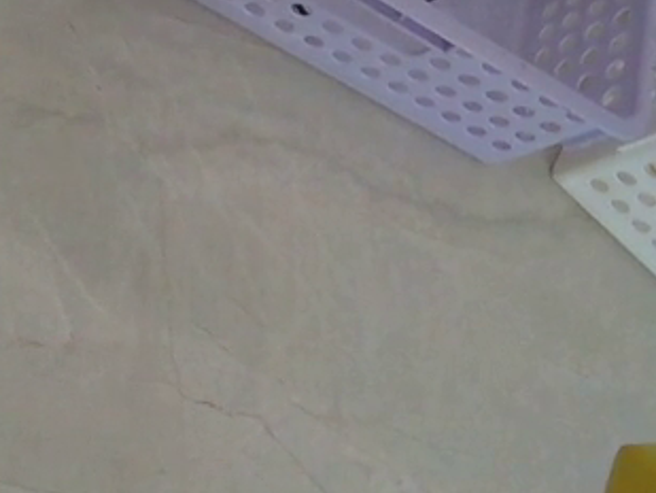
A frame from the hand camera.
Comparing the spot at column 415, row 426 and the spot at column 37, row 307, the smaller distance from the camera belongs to the spot at column 37, row 307.
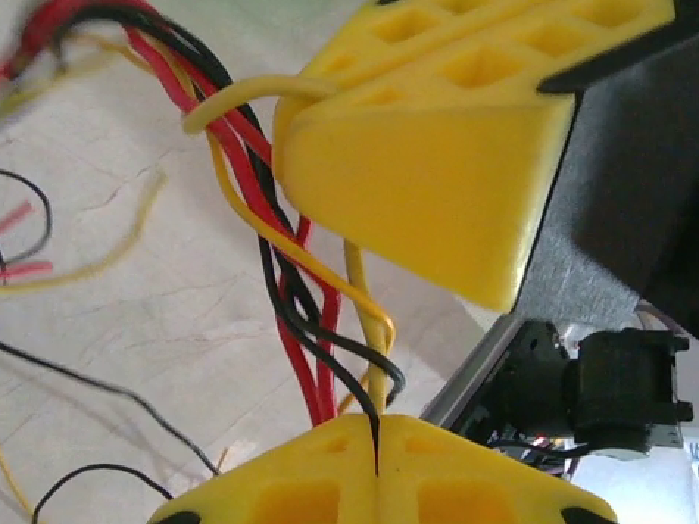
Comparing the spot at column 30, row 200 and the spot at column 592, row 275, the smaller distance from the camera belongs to the spot at column 592, row 275.
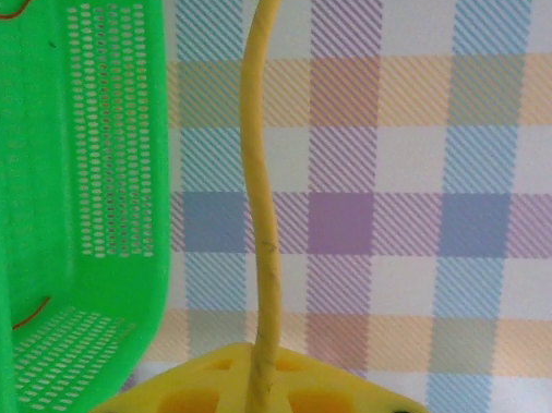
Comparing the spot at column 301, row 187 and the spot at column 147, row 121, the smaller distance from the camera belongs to the spot at column 147, row 121.
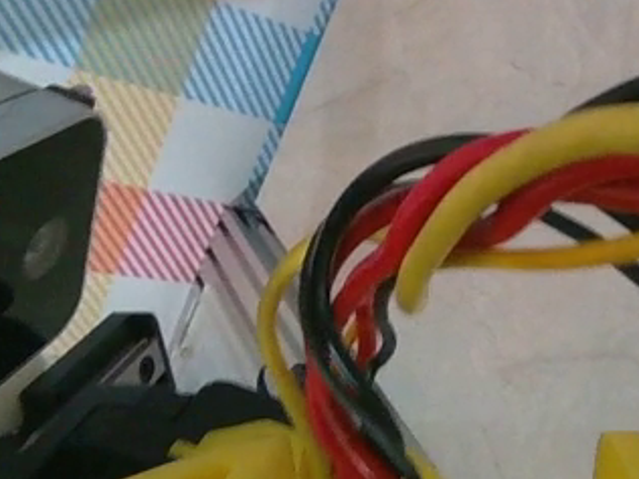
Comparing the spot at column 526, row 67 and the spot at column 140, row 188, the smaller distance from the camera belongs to the spot at column 526, row 67.
